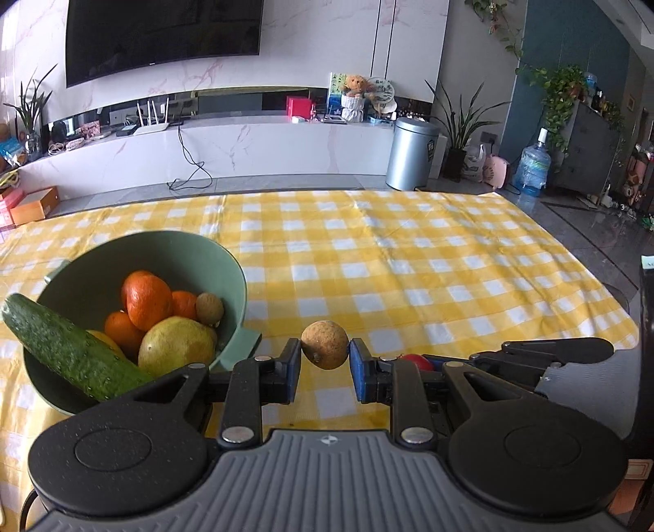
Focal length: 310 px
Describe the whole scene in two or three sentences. A black gripper reaches over a table covered with a checked cloth, with a small round brown item between its jaws. To the left is a green bowl holding fruit and a long green vegetable. Behind the table is a room with a wall-mounted screen, a long low ledge with various items on it, a bin and several plants.
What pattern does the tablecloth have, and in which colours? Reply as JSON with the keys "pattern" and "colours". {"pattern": "checked", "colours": ["yellow", "white"]}
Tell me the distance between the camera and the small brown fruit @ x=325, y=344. 0.147m
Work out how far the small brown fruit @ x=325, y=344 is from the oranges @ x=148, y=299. 0.155m
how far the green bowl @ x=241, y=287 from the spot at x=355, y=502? 0.190m
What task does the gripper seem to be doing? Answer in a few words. Picking up a small round brown item
